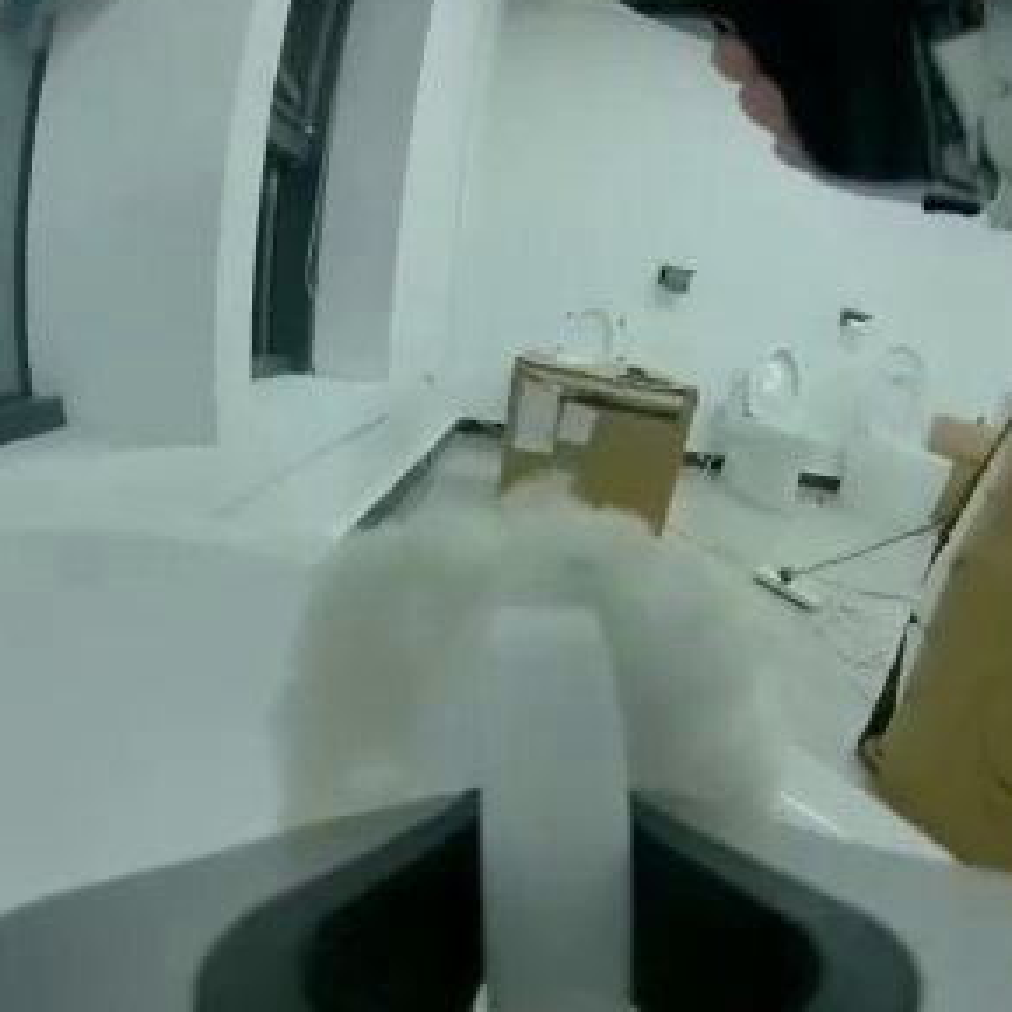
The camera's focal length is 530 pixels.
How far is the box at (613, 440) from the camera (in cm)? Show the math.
Physical size ~ 46.0 cm
Opposite edges: (510, 412), (685, 460)
Size in pixels = sqrt((685 - 510)**2 + (460 - 412)**2) = 181 px
Distance from the camera = focal length * physical size / size in pixels = 530 * 46.0 / 181 = 134.7 cm
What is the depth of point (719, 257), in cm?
257.4
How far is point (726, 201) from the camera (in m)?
2.459
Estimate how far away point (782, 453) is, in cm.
235.9
